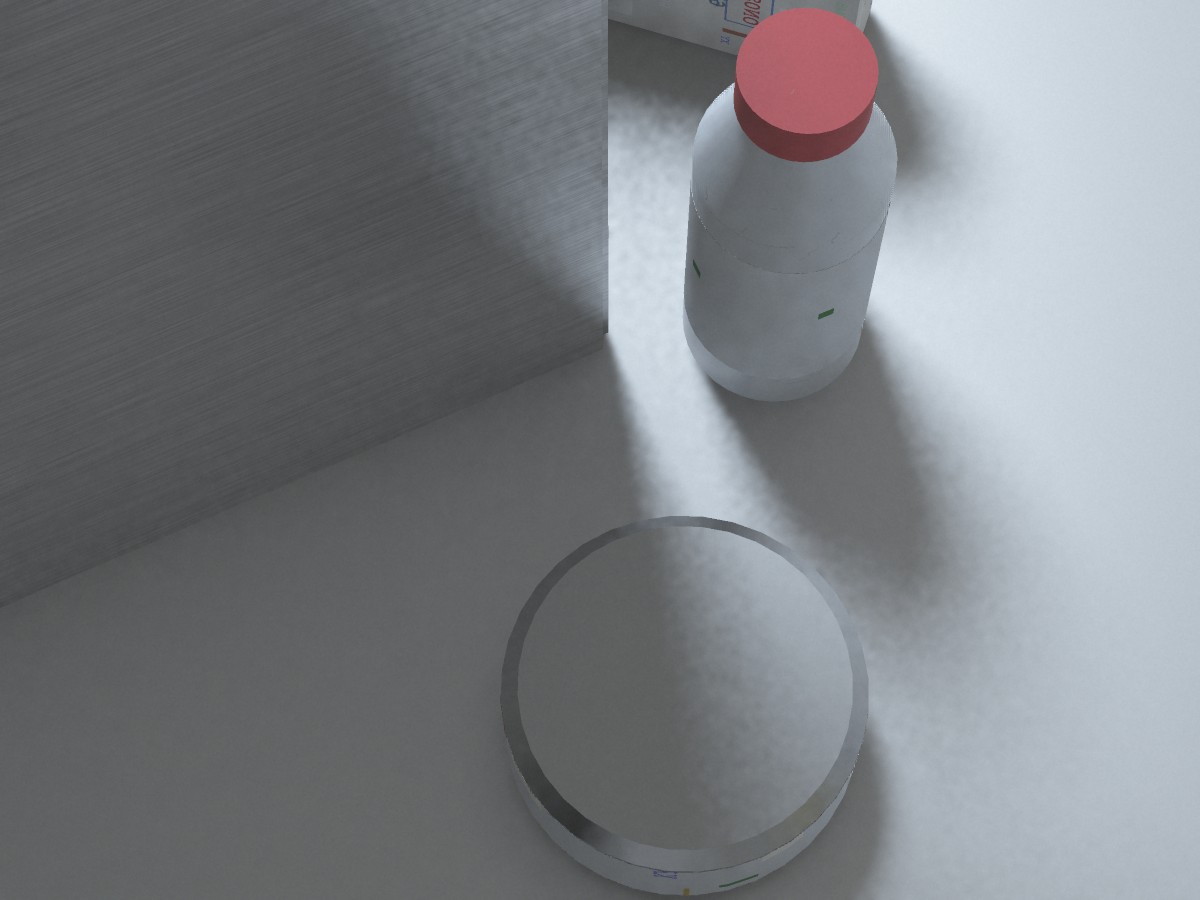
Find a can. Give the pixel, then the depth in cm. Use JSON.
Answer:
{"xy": [683, 704], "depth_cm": 62.1}

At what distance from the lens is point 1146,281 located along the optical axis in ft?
2.29

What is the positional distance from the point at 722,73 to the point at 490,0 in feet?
0.71

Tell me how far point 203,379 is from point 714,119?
0.416ft

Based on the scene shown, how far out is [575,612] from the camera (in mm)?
629

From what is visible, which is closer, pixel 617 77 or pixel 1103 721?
pixel 1103 721

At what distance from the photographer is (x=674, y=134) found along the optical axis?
71.2cm

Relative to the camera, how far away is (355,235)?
0.57m

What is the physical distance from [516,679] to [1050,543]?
0.466 ft

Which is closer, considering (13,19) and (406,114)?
(13,19)

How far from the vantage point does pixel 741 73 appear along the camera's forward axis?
57.1 centimetres

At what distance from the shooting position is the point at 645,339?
2.268 feet

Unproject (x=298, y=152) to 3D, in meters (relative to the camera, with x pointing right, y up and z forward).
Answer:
(-0.059, 0.058, 0.528)

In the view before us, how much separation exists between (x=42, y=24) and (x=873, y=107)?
0.21m

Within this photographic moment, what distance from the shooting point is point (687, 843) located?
610mm

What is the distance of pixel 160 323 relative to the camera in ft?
1.86

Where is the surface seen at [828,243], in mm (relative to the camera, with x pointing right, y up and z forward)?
(51, 46, 600)

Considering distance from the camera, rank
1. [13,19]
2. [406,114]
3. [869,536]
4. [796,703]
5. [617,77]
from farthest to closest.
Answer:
[617,77] → [869,536] → [796,703] → [406,114] → [13,19]
